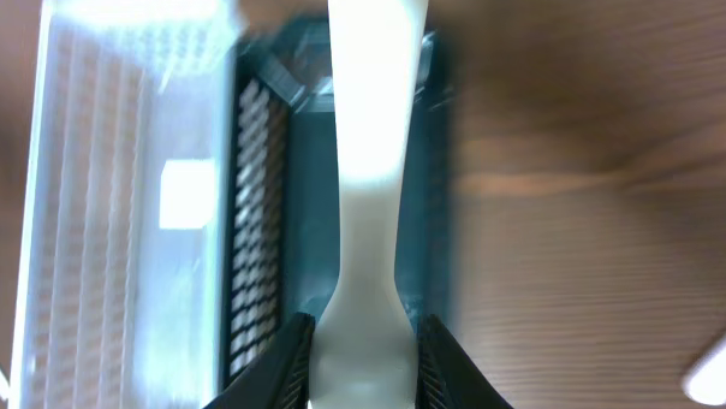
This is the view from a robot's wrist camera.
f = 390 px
(1) How far does the spot at (376,191) lie from the point of view of this shot (cm)?
Solution: 8.2
(2) What depth does the camera see the spot at (674,57) at (cm)?
Solution: 27.1
(3) Tell me the distance from the viewpoint to the spot at (341,341). [cm]
Solution: 8.4
